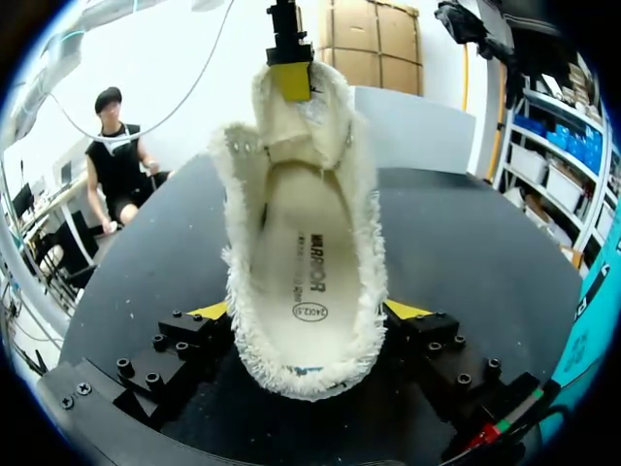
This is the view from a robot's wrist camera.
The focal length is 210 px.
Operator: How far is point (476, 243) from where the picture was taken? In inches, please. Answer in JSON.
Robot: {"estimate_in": 6.7}
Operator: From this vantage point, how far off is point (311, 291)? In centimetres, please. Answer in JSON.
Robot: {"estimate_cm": 10.6}
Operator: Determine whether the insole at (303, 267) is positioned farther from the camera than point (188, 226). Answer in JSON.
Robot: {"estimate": false}
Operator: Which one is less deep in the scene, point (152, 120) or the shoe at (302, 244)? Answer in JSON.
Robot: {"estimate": "shoe at (302, 244)"}
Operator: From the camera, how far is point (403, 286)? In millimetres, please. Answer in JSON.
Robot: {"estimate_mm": 135}
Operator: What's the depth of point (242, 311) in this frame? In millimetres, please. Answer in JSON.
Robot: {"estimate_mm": 71}
